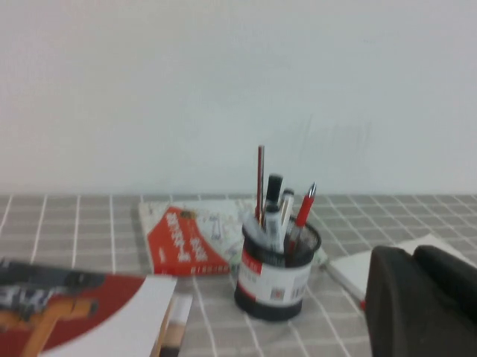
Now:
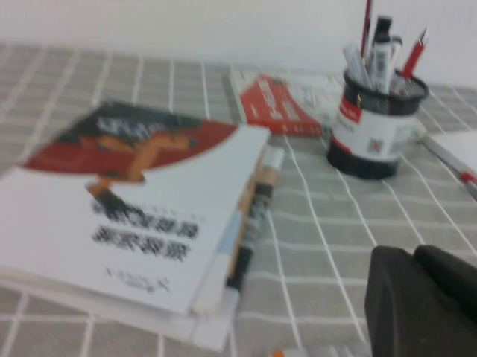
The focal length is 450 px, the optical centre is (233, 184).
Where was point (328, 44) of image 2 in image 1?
[232, 167]
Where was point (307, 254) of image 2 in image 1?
out of view
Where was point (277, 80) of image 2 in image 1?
[186, 212]
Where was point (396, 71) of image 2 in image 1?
[290, 217]
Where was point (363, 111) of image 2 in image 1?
[263, 265]
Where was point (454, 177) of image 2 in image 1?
[354, 306]
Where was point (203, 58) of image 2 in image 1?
[112, 188]
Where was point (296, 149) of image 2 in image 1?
[204, 292]
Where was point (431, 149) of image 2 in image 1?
[333, 274]
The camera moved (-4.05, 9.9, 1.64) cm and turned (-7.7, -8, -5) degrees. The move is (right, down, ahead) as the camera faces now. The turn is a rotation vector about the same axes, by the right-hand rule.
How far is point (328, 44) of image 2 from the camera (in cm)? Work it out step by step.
In image 1: (232, 167)
Lens distortion: small
With the camera's turn undone = (232, 167) rotated by (7.7, 8, 5) degrees = (300, 108)
Parallax in y = 108 - 44 = 64 px
Pixels from centre = 108 - 184 = -76 px
Depth = (focal length · move down - pixels from centre · move ahead) / parallax = (450 · 9.9 - (-76) · 1.64) / 64 = (4455 - (-124.64)) / 64 = 4579.64 / 64 = 71.6 cm
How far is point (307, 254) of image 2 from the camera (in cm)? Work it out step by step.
In image 1: out of view, so can't triangulate
Depth ≈ 39.0 cm
